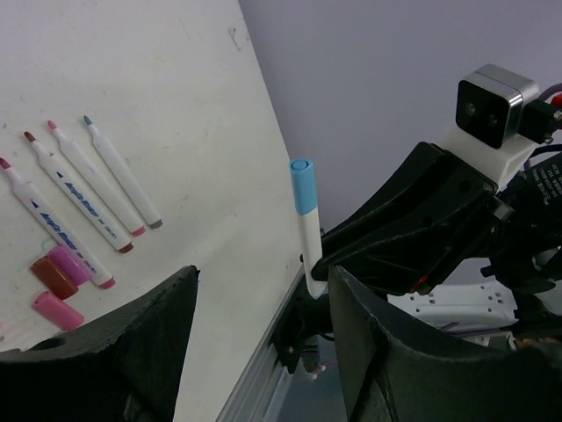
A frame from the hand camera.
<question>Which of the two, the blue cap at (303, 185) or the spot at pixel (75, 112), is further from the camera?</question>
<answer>spot at pixel (75, 112)</answer>
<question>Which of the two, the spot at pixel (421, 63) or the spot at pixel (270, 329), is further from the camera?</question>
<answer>spot at pixel (421, 63)</answer>
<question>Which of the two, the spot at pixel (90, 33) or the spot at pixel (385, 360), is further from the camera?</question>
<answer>spot at pixel (90, 33)</answer>
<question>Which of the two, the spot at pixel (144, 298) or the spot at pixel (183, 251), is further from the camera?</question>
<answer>spot at pixel (183, 251)</answer>
